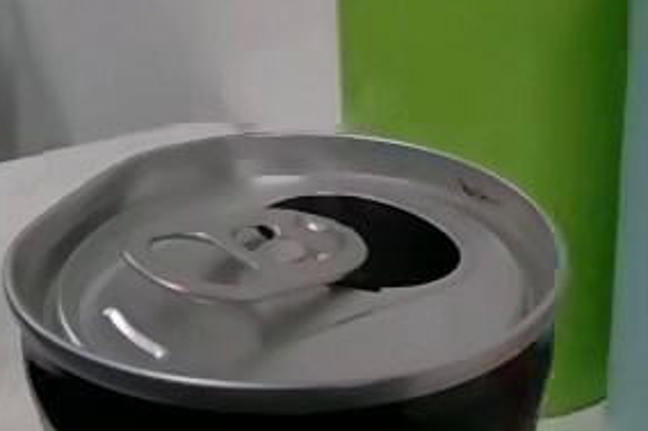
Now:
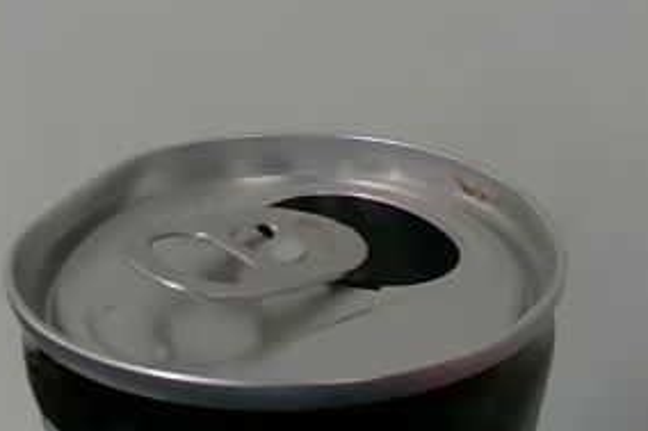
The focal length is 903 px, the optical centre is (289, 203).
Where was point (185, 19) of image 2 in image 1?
out of view
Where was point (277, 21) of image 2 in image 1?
out of view
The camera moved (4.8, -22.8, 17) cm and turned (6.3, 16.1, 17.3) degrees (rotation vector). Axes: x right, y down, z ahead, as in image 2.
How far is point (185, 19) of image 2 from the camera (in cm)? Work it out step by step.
Match in image 1: out of view, so can't triangulate
Depth ≈ 23.6 cm
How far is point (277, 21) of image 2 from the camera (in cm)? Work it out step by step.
Match in image 1: out of view, so can't triangulate
Depth ≈ 21.9 cm
